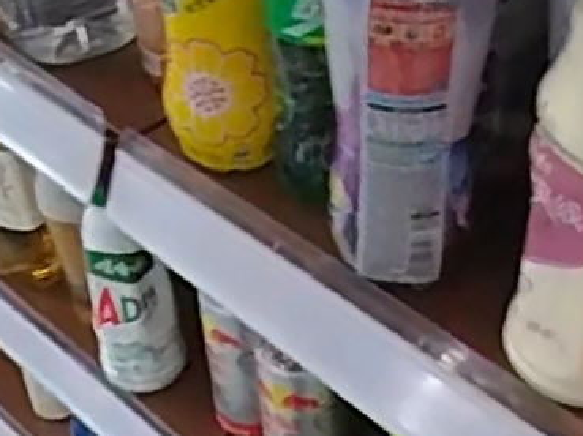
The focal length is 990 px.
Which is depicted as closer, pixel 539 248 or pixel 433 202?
pixel 539 248

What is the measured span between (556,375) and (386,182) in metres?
0.11

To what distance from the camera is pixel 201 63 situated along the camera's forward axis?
49.3 centimetres

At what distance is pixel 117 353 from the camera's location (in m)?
0.81

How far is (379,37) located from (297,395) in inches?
13.62

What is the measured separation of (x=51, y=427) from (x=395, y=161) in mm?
995

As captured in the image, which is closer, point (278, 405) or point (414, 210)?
point (414, 210)

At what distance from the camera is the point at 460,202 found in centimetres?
42.6

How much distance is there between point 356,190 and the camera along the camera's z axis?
0.42 meters

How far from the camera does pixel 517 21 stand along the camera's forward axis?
0.44 metres

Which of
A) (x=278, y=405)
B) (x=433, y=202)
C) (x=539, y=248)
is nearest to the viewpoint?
(x=539, y=248)

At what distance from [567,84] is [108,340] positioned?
54.6 centimetres

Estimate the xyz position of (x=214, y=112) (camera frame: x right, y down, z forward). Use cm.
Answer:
(-3.9, -5.3, 51.1)

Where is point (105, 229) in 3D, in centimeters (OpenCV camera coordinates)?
(-13.4, 0.9, 73.4)

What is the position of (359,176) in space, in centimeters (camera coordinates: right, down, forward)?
(2.9, -1.8, 41.9)

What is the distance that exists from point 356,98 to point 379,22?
40 mm

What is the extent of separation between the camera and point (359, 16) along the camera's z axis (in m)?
0.37

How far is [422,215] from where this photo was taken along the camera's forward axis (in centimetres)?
41.9

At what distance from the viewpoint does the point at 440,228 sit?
42.6cm

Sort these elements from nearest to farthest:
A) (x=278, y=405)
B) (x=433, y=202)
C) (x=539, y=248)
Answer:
1. (x=539, y=248)
2. (x=433, y=202)
3. (x=278, y=405)

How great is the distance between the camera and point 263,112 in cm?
51.1

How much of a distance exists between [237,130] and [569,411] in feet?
0.73
